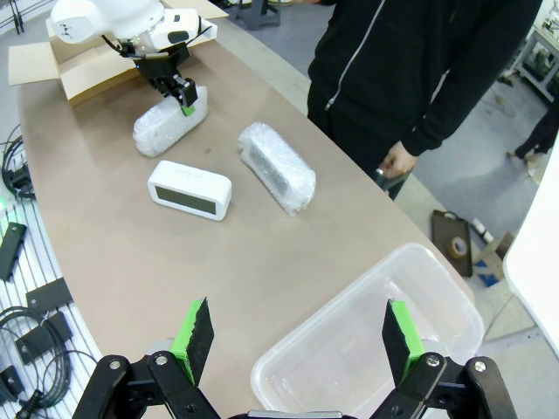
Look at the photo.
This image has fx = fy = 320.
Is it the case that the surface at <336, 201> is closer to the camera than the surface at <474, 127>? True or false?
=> true
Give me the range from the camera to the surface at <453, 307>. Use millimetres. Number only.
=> 450
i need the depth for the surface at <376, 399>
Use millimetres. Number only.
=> 434
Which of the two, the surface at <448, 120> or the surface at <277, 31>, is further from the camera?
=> surface at <277, 31>
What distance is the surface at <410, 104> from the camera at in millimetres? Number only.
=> 654
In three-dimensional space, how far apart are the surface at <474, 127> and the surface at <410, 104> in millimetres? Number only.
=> 2232
